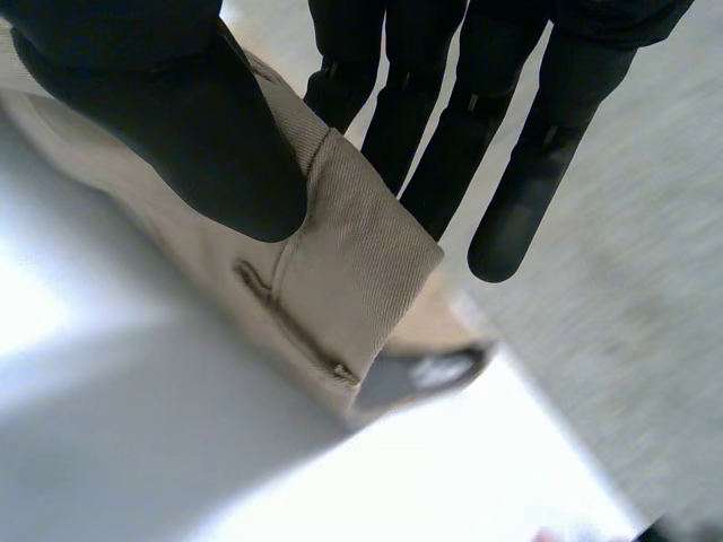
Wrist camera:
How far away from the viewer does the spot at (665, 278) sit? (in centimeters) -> 48.3 centimeters
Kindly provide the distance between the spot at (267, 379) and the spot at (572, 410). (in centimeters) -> 45.3 centimeters
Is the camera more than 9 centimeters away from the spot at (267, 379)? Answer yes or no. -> Yes
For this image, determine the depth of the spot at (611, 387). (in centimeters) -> 51.6 centimeters
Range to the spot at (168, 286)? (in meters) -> 0.216 meters
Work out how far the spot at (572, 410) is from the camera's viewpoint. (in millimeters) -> 536 millimeters
